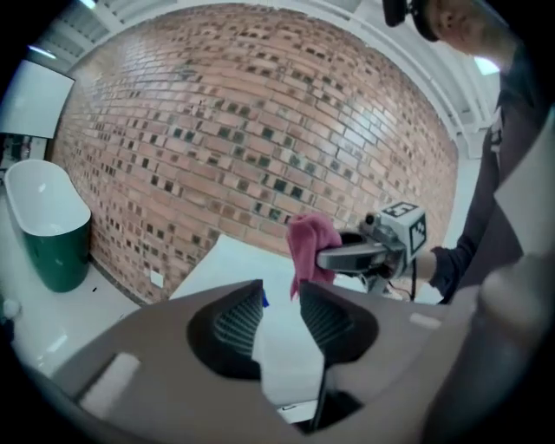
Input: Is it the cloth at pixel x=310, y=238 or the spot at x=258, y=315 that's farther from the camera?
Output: cloth at pixel x=310, y=238
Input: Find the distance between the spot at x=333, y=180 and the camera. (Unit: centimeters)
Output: 55.4
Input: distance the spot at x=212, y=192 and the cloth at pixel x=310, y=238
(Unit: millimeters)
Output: 497
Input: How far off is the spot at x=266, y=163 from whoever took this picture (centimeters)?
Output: 51.3
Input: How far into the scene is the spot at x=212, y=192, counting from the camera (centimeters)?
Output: 51.5
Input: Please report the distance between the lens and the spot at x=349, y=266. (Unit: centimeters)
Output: 15.6
